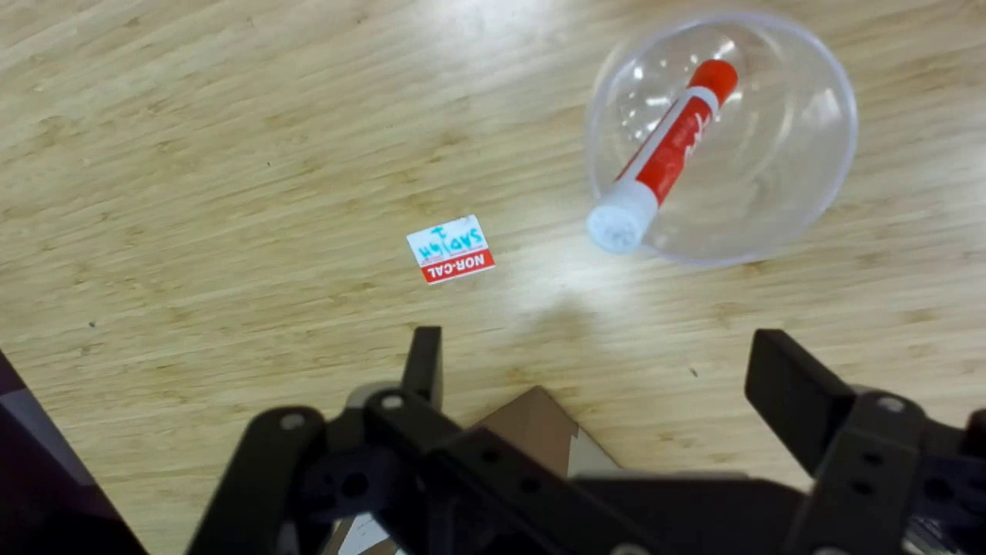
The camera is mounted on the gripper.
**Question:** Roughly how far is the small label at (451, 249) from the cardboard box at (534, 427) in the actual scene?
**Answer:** 12.9 cm

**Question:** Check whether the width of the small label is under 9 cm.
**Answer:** yep

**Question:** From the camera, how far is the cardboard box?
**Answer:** 37.2 cm

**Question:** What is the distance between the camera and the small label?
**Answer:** 37.1 cm

